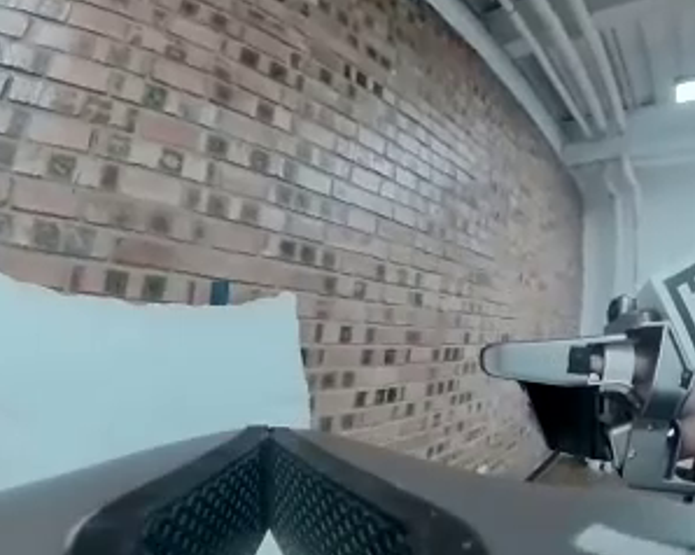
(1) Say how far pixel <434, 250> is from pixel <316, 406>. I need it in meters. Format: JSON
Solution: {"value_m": 0.656}
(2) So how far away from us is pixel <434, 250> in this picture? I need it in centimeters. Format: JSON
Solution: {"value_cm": 121.0}
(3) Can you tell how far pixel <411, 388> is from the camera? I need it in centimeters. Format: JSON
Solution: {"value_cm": 114.4}
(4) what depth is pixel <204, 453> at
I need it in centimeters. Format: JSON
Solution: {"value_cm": 8.6}
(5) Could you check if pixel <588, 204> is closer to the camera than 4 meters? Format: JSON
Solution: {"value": true}
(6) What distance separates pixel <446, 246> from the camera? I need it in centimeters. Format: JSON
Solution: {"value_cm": 126.3}
